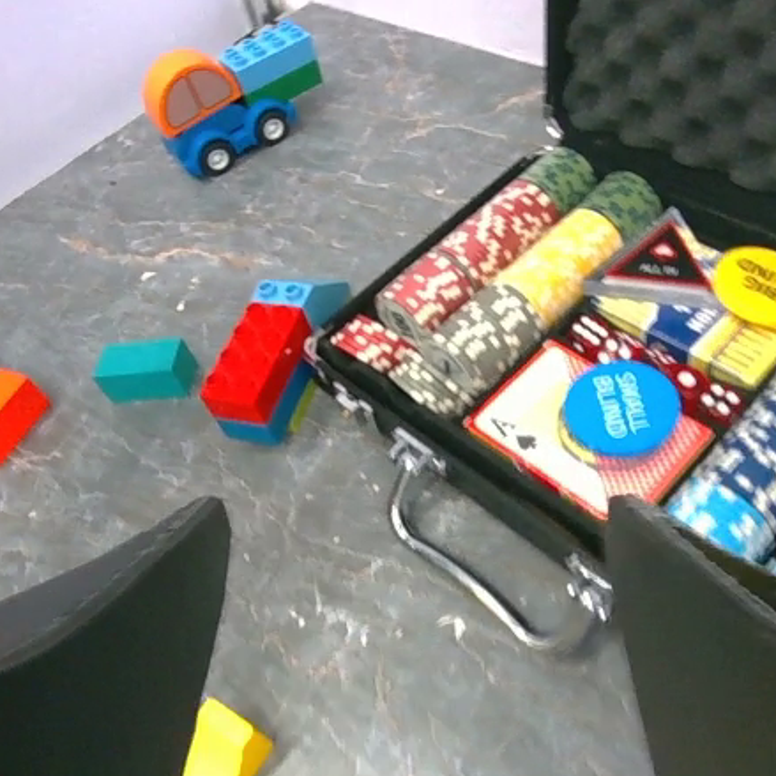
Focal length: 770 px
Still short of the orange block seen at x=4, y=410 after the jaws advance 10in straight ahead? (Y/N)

N

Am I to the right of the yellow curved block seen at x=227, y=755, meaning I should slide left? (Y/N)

Y

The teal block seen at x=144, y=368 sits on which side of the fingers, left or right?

left

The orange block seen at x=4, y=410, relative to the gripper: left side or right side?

left

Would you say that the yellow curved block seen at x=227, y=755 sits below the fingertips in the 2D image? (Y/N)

Y

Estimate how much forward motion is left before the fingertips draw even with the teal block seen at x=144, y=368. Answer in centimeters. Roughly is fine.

21cm

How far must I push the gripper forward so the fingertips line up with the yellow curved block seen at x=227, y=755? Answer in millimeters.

7mm

